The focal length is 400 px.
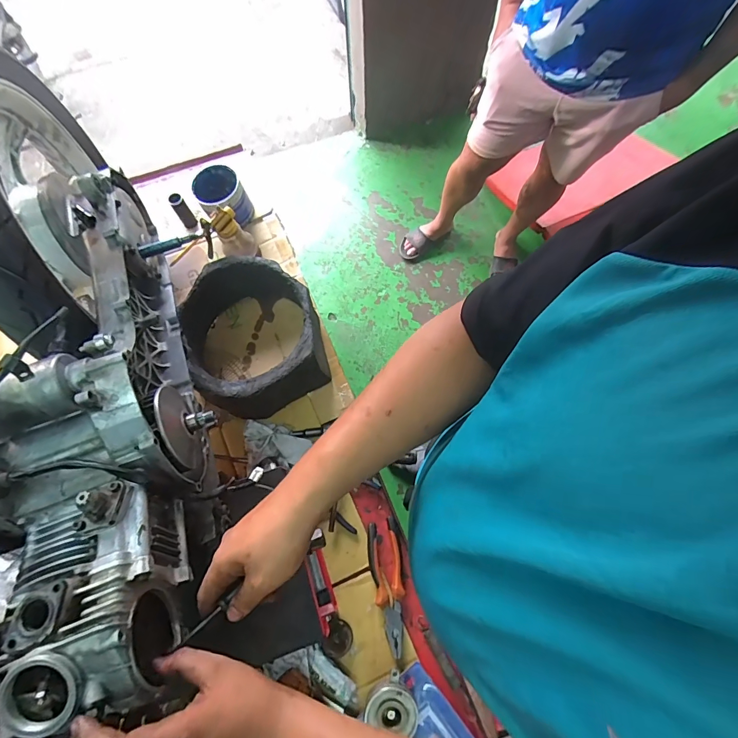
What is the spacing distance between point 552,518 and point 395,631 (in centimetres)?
53.8

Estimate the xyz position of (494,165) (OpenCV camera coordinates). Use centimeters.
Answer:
(37.8, -61.1, 119.0)

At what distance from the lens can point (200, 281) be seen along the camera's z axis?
2.464 feet

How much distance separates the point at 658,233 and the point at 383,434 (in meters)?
0.249

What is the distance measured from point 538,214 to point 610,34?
2.222 feet

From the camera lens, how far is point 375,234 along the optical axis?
5.490 ft

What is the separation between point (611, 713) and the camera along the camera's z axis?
18.4 cm

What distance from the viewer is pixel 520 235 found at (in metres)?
1.545

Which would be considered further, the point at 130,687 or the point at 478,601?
the point at 130,687

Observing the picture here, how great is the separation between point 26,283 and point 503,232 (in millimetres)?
1495

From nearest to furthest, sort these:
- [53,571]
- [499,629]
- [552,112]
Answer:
[499,629] → [53,571] → [552,112]

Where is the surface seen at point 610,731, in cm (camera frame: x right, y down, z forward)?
(11.3, 17.0, 18.5)

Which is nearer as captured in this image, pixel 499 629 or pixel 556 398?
pixel 556 398

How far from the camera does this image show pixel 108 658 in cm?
30.9

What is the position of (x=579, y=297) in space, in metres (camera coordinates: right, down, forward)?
(0.119, -0.040, 0.224)

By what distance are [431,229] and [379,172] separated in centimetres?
40.0

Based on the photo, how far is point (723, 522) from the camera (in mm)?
150

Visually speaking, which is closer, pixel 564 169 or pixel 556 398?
pixel 556 398

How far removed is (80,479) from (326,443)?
25.2 centimetres

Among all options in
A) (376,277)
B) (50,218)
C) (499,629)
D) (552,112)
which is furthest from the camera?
(376,277)

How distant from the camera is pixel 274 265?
72.9 cm

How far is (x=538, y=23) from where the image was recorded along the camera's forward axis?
84.4 cm

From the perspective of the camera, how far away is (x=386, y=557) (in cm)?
68.1
